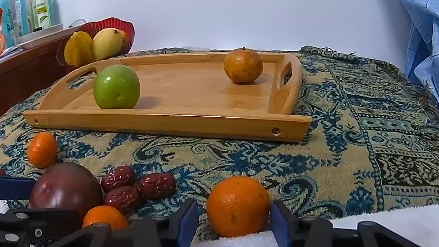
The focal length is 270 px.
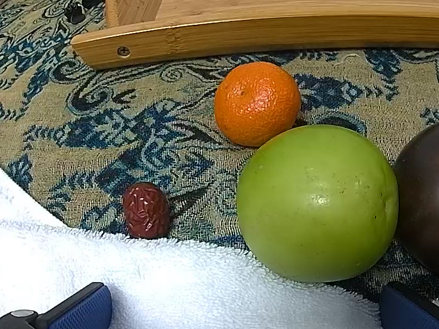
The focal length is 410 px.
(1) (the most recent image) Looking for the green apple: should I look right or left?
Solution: right
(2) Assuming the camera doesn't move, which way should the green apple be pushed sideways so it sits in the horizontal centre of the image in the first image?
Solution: right
